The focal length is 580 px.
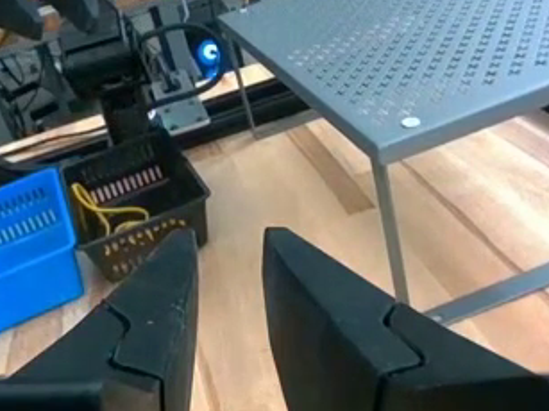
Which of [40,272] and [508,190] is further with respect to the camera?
[508,190]

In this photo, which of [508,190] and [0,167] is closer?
[508,190]

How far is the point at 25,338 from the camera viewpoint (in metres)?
0.436

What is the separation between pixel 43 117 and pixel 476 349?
9.410 ft

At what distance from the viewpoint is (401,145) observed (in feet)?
0.992

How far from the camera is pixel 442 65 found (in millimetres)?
362

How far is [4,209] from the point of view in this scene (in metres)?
0.534

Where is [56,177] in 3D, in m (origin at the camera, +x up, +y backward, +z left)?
(0.025, -0.514, 0.200)

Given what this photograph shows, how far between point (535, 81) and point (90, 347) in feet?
1.025

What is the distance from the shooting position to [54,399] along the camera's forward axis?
34 mm

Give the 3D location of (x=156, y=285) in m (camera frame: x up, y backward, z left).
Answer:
(-0.011, -0.080, 0.016)

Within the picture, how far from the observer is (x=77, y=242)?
0.441m

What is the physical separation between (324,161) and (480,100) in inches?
9.73

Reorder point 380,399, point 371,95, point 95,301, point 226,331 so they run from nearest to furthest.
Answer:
point 380,399
point 371,95
point 226,331
point 95,301

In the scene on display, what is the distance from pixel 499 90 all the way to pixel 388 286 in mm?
153

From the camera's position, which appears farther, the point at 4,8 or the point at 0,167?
the point at 0,167

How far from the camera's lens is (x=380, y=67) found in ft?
1.242

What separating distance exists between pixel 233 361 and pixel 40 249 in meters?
0.248

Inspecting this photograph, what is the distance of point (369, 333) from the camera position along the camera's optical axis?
0.070m

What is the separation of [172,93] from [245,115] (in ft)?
0.420

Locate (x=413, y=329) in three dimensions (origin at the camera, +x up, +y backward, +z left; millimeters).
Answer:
(-14, -72, -16)

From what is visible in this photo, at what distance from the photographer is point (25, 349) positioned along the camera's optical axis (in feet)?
1.394

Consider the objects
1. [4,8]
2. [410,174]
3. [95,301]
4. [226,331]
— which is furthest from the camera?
[410,174]
